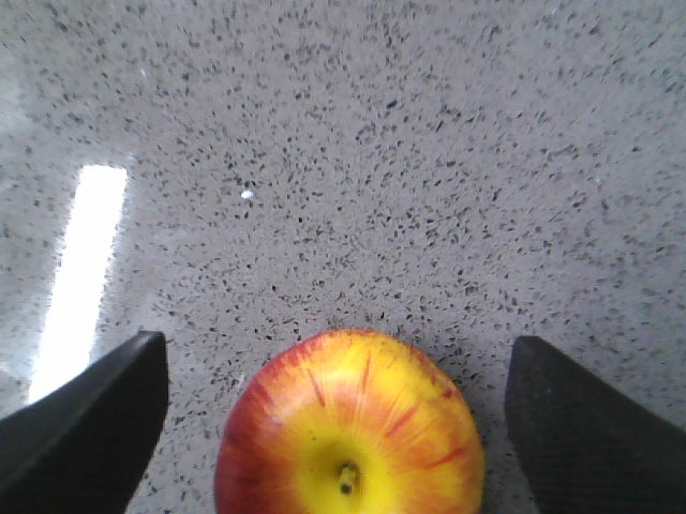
farthest of the point at (x=591, y=191) and the point at (x=353, y=381): The point at (x=591, y=191)
distance to the point at (x=443, y=95) minus distance to the point at (x=403, y=460): 8.9 cm
the point at (x=353, y=130) depth value: 21.2 cm
the point at (x=59, y=267) distance to camera: 20.3 cm
depth of the point at (x=164, y=282): 20.1 cm
